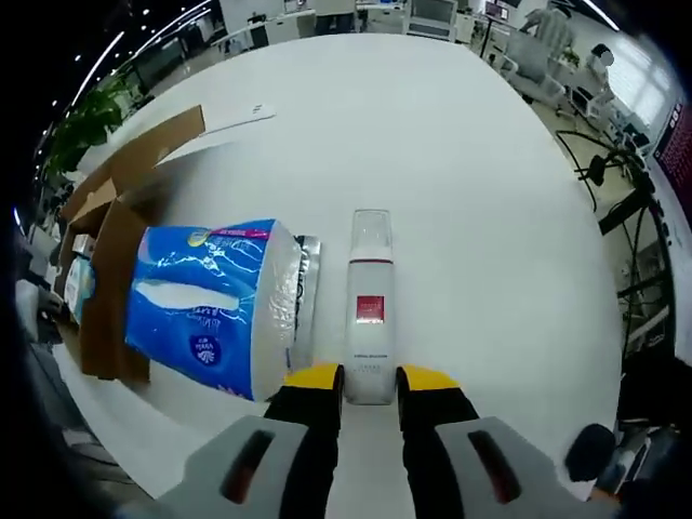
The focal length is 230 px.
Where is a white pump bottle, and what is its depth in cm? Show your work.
Location: (370, 308)
Edges: (347, 307), (394, 307)
Size in the image = 394 − 347 = 47 px
Physical size ≈ 2.6 cm
Distance from the camera = focal length × physical size / size in the image = 230 × 2.6 / 47 = 12.7 cm
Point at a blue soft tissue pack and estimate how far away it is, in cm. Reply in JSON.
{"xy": [211, 308], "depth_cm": 9.2}
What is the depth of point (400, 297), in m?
0.158
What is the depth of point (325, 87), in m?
0.274
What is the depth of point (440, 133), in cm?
22.4
